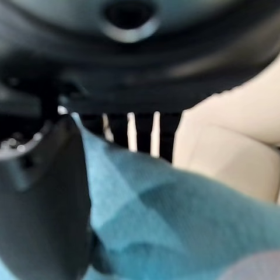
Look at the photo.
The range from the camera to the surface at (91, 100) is 7.0 centimeters.
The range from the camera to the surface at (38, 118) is 6.0 centimeters.
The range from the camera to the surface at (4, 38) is 4.8 centimeters.
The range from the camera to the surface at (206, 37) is 5.1 centimeters.
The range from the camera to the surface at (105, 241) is 8.8 centimeters.
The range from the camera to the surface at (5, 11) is 4.3 centimeters.
